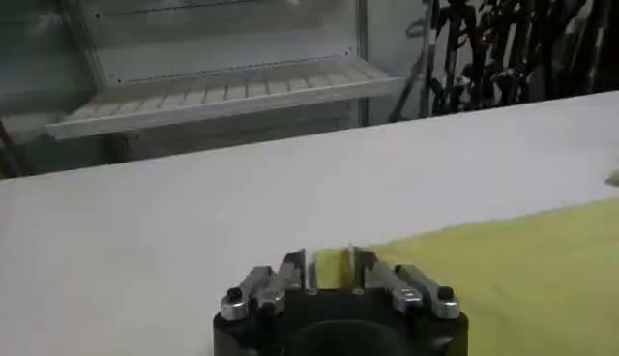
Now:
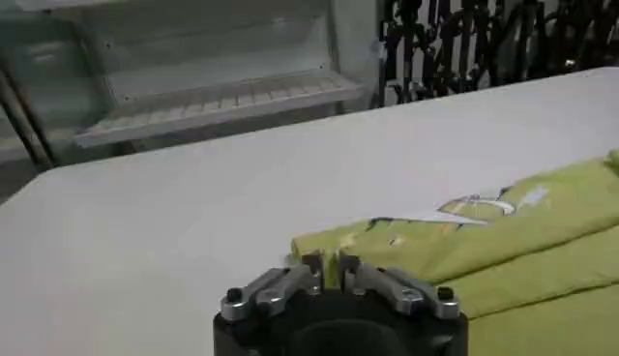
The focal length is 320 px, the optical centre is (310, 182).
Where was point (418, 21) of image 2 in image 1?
[468, 3]
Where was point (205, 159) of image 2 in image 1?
[197, 185]
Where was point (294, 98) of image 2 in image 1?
[317, 90]
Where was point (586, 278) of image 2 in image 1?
out of view
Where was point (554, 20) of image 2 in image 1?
out of view
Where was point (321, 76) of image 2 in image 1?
[348, 65]
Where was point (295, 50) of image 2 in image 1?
[317, 32]
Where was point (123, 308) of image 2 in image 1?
out of view
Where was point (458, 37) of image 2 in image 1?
[514, 25]
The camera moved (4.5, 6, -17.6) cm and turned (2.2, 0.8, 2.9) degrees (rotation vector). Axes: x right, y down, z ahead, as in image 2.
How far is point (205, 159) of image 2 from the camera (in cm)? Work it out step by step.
Match in image 1: (197, 185)
Lens distortion: small
Without the rotation = (197, 185) rotated by (-2.2, -0.8, -2.9) degrees = (192, 203)
Disparity in y = 203 - 159 = 44 px
Pixels from centre = 203 - 182 = 21 px
Depth = (focal length · move down - pixels from centre · move ahead) / disparity = (320 · 6 - 21 · (-17.6)) / 44 = (1920 - (-369.6)) / 44 = 2289.6 / 44 = 52.0 cm
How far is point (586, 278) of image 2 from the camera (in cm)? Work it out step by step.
Match in image 1: out of view, so can't triangulate
Estimated depth ≈ 22.8 cm
